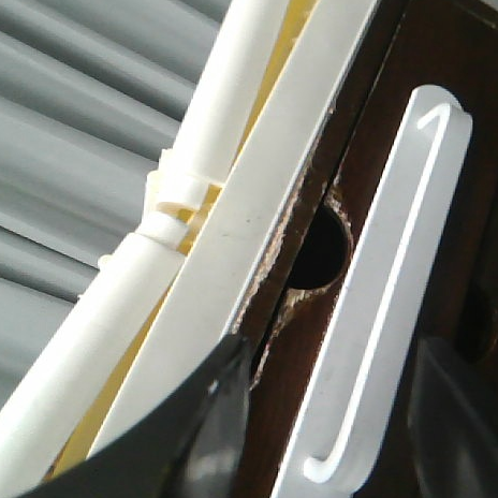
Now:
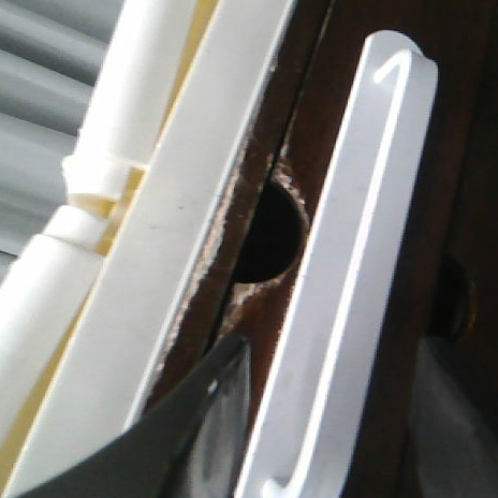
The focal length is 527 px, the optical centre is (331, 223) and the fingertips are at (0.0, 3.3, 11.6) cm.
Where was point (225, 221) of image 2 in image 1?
[284, 235]
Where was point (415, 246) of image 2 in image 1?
[446, 270]
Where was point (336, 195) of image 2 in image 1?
[378, 222]
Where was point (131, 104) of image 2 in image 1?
[214, 131]
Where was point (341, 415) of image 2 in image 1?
[375, 406]
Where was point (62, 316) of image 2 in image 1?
[149, 300]
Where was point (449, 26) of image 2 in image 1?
[486, 84]
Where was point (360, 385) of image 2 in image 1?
[392, 382]
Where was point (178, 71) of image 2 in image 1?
[254, 107]
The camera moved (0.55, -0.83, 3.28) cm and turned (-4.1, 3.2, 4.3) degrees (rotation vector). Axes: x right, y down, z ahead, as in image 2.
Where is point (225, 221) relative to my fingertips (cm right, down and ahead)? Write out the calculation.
Same point in image 1: (284, 235)
Lens distortion: small
Without the rotation = (284, 235) rotated by (4.1, -3.2, -4.3) degrees = (254, 202)
Shift in x = 254 - 225 = 29 px
Pixels from centre = 254 - 331 = -77 px
Depth = (focal length × move right - pixels from centre × move ahead) / shift = (527 × 0.55 - (-77) × 3.28) / 29 = (289.85 - (-252.56)) / 29 = 542.41 / 29 = 18.7 cm
Right of the camera = (x - centre x) × depth / focal length = (225 - 331) × 18.7 / 527 = -3.8 cm
Down from the camera = (y - centre y) × depth / focal length = (221 - 223) × 18.7 / 527 = -0.1 cm
From the fingertips = (right, down, depth) - fingertips = (-3.8, -0.1, 18.7) - (0.0, 3.3, 11.6) = (-3.8, -3.4, 7.1) cm
Between the fingers? no
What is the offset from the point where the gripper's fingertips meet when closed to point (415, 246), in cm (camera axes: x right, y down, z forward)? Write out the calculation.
Same point in image 1: (446, 270)
Lens distortion: small
Without the rotation = (446, 270) rotated by (4.1, -3.2, -4.3) degrees = (417, 224)
Shift in y = 224 - 246 = -22 px
Pixels from centre = 224 - 223 = 1 px
Depth = (focal length × move down - pixels from centre × move ahead) / shift = (527 × (-0.83) - 1 × 3.28) / (-22) = (-437.41 - 3.28) / (-22) = -440.69 / (-22) = 20.0 cm
Right of the camera = (x - centre x) × depth / focal length = (415 - 331) × 20.0 / 527 = 3.2 cm
Down from the camera = (y - centre y) × depth / focal length = (246 - 223) × 20.0 / 527 = 0.9 cm
From the fingertips = (right, down, depth) - fingertips = (3.2, 0.9, 20.0) - (0.0, 3.3, 11.6) = (3.2, -2.4, 8.4) cm
Between the fingers? no
